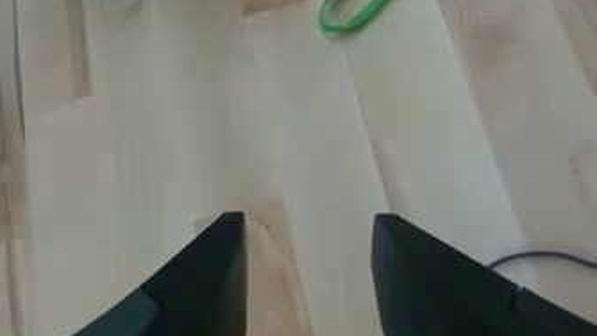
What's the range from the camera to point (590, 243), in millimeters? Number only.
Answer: 226
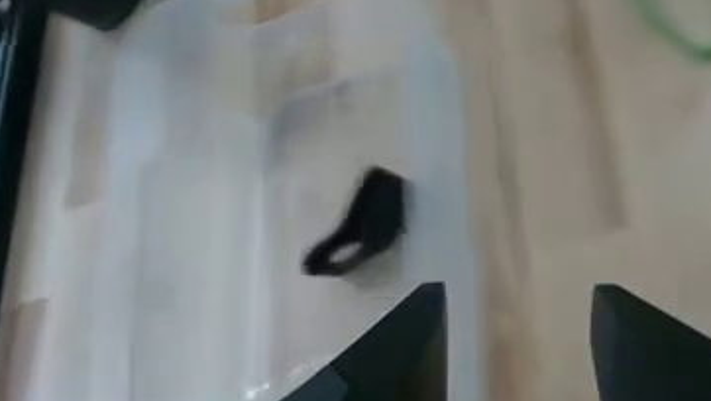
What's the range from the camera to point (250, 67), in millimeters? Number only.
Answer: 382
